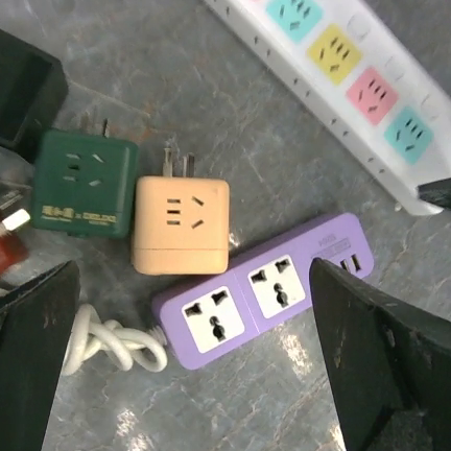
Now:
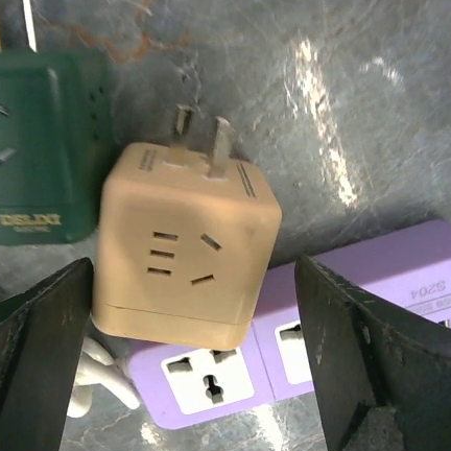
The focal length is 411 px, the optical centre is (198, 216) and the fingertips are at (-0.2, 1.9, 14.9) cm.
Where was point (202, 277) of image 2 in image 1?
[196, 223]
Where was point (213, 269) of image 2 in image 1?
[202, 217]
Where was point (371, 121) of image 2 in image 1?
[272, 161]
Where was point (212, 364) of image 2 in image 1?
[214, 307]
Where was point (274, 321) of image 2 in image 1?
[246, 268]
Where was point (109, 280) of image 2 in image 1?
[145, 232]
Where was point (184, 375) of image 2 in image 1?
[197, 317]
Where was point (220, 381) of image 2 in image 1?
[221, 321]
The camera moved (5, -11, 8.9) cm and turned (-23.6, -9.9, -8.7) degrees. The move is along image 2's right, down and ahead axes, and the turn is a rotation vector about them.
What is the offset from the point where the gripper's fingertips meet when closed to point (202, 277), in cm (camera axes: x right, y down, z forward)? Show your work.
Same point in image 1: (196, 223)
Lens distortion: small
With the camera's turn undone = (196, 223) rotated by (23.6, 9.9, 8.7) degrees = (284, 49)
Shift in y = 49 - 277 = -228 px
Pixels from centre = 49 - 216 = -167 px
Depth = (focal length × move down - pixels from centre × move ahead) / shift = (411 × (-11) - (-167) × 8.9) / (-228) = (-4521 - (-1486.3)) / (-228) = -3034.7 / (-228) = 13.3 cm
Right of the camera = (x - centre x) × depth / focal length = (202 - 198) × 13.3 / 411 = 0.1 cm
Down from the camera = (y - centre y) × depth / focal length = (277 - 216) × 13.3 / 411 = 2.0 cm
Offset = (right, down, depth) - fingertips = (0.1, 2.0, 13.3) - (-0.2, 1.9, 14.9) = (0.3, 0.1, -1.6) cm
Between the fingers? maybe
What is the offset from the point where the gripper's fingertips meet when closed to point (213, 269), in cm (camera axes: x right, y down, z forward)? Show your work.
Same point in image 1: (202, 217)
Lens distortion: small
With the camera's turn undone = (202, 217) rotated by (23.6, 9.9, 8.7) degrees = (292, 43)
Shift in y = 43 - 269 = -226 px
Pixels from centre = 43 - 216 = -173 px
Depth = (focal length × move down - pixels from centre × move ahead) / shift = (411 × (-11) - (-173) × 8.9) / (-226) = (-4521 - (-1539.7)) / (-226) = -2981.3 / (-226) = 13.2 cm
Right of the camera = (x - centre x) × depth / focal length = (213 - 198) × 13.2 / 411 = 0.5 cm
Down from the camera = (y - centre y) × depth / focal length = (269 - 216) × 13.2 / 411 = 1.7 cm
Offset = (right, down, depth) - fingertips = (0.5, 1.7, 13.2) - (-0.2, 1.9, 14.9) = (0.7, -0.2, -1.7) cm
Between the fingers? maybe
